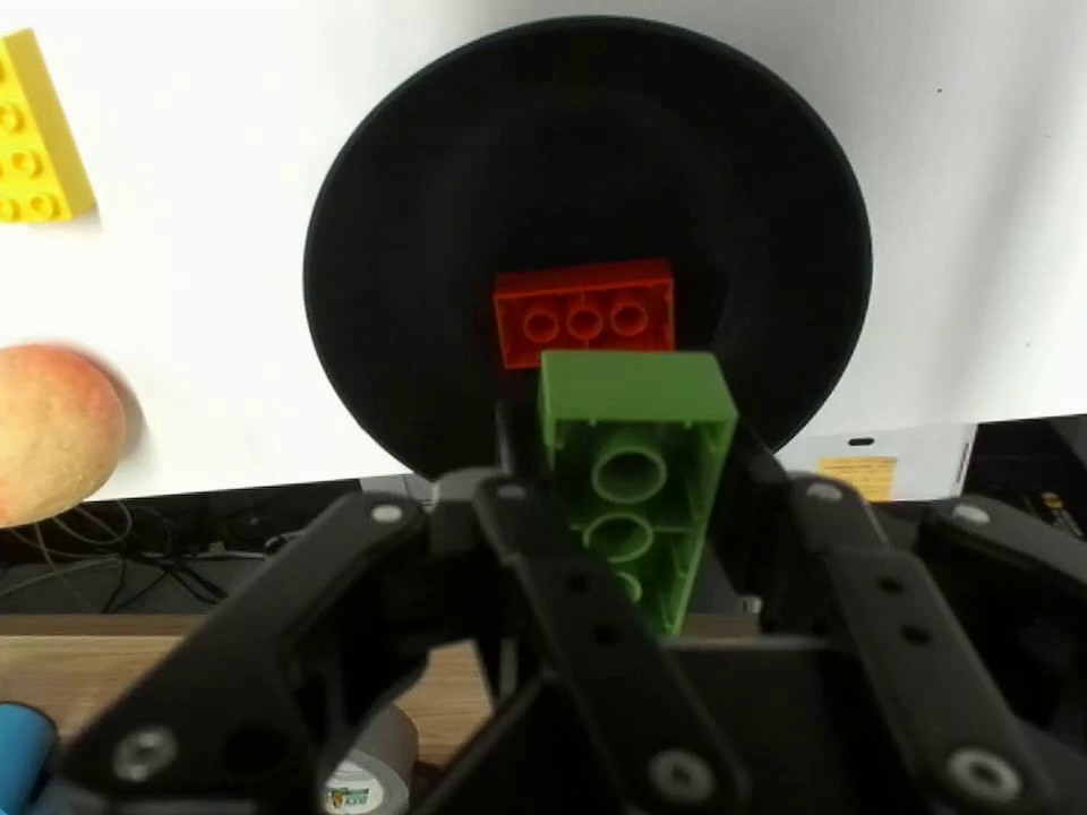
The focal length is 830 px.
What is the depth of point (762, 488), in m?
0.138
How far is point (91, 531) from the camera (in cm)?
165.9
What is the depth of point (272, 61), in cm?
28.7
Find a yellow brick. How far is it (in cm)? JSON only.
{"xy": [8, 126], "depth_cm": 29.0}
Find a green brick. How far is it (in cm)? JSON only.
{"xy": [636, 389], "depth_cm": 15.0}
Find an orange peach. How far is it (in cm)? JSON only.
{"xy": [25, 436], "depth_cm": 32.5}
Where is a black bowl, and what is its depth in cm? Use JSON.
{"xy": [407, 237], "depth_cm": 29.2}
